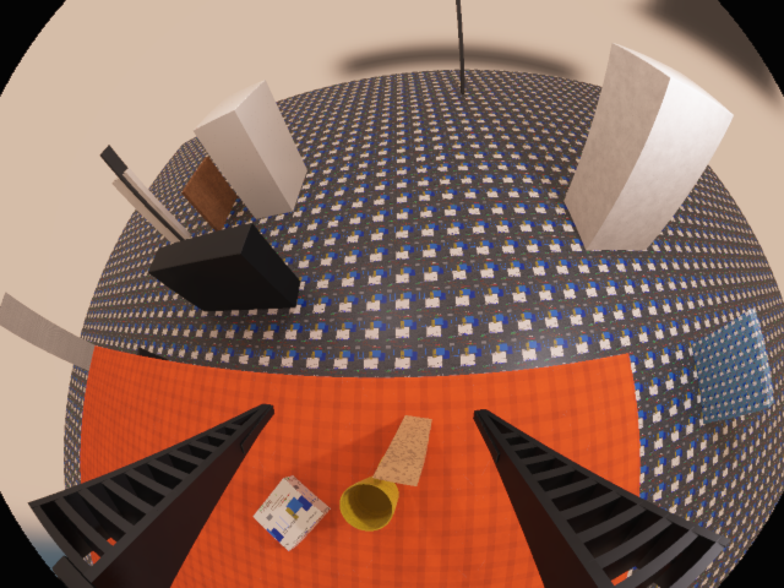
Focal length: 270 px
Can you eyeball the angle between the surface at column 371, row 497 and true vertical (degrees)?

90°

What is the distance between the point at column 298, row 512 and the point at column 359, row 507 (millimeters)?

103 millimeters

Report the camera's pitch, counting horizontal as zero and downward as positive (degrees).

61°

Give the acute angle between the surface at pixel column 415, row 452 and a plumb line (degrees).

22°

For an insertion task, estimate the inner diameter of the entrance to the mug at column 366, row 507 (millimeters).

69 millimeters

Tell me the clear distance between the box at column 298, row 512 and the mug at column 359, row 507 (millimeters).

54 millimeters

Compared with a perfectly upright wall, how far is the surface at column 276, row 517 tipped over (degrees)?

90°

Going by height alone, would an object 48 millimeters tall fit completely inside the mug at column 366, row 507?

yes

